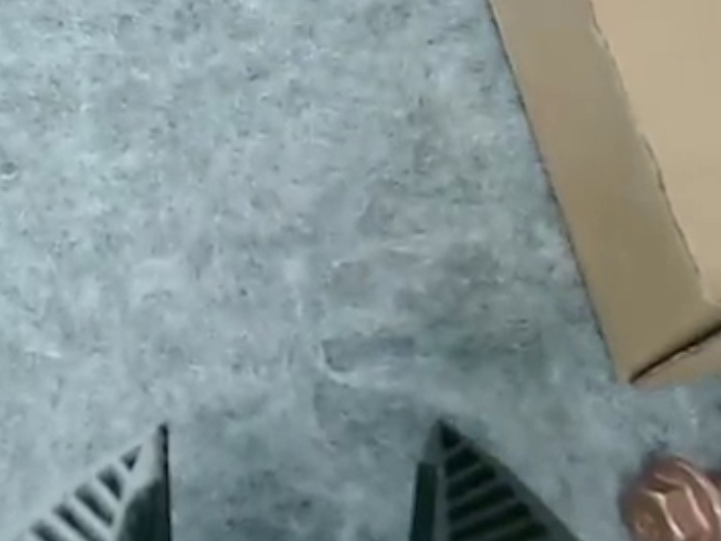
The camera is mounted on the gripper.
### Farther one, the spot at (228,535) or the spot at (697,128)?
The spot at (697,128)

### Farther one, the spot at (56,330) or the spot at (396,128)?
The spot at (396,128)

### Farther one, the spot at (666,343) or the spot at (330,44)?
The spot at (330,44)

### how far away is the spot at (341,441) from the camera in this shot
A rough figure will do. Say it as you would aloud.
One hundred seventy-seven millimetres

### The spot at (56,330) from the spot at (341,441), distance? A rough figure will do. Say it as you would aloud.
Sixty-one millimetres

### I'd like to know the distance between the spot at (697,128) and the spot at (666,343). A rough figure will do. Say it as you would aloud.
Seventy-two millimetres

